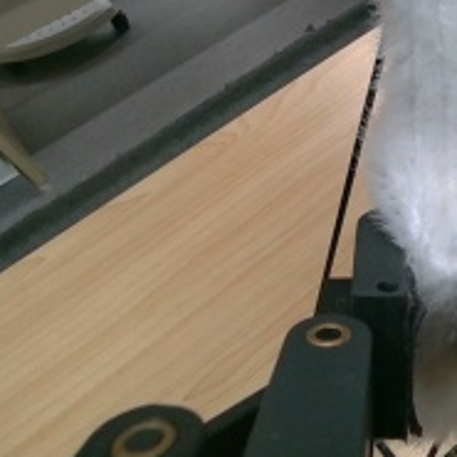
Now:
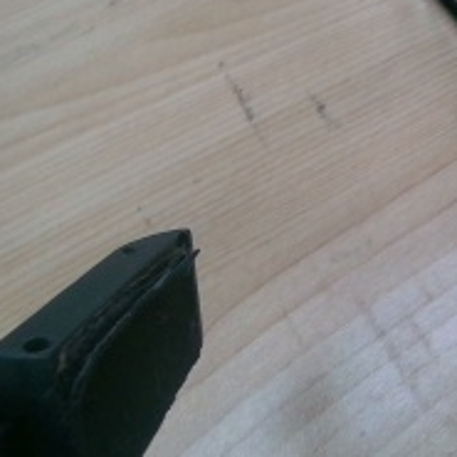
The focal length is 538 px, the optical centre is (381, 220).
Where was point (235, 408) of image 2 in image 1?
out of view
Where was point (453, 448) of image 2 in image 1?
out of view
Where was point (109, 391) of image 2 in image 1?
on the gripper
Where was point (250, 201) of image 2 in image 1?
out of view
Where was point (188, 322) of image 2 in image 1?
on the gripper
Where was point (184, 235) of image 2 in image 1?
on the gripper
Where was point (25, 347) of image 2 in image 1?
on the gripper
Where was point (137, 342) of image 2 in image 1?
on the gripper
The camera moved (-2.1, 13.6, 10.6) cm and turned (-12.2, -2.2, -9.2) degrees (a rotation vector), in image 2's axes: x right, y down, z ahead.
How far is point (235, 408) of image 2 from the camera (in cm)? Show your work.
In image 1: out of view, so can't triangulate
Depth ≈ 13.6 cm
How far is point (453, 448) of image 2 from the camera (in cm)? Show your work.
In image 1: out of view, so can't triangulate
Depth ≈ 12.7 cm
